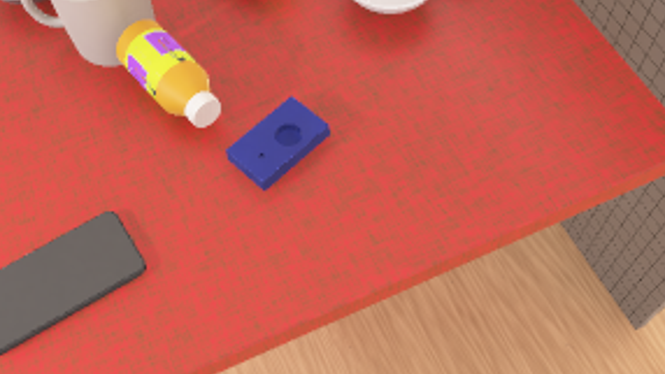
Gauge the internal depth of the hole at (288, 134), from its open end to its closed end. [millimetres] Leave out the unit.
8
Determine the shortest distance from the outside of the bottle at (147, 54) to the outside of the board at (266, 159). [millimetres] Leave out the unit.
33
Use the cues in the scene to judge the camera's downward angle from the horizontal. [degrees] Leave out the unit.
59
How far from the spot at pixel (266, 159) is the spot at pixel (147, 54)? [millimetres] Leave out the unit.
144
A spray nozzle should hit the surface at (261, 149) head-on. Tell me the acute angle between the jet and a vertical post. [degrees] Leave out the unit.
0
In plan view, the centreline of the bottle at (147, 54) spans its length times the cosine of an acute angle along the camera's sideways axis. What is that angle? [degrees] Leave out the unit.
50
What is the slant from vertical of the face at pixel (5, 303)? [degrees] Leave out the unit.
90
